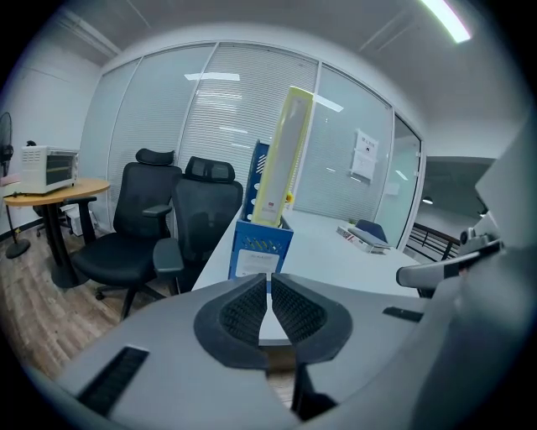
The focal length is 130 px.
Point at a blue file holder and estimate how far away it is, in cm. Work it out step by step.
Position in the image: (265, 242)
Edges: (232, 249), (288, 245)
Apparent size = √((288 − 232)² + (249 − 245)²) = 56 px
Actual size ≈ 8.5 cm
Distance = focal length × actual size / apparent size = 130 × 8.5 / 56 = 19.7 cm
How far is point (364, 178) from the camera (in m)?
1.137
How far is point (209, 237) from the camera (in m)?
0.742
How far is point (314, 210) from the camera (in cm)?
117.1
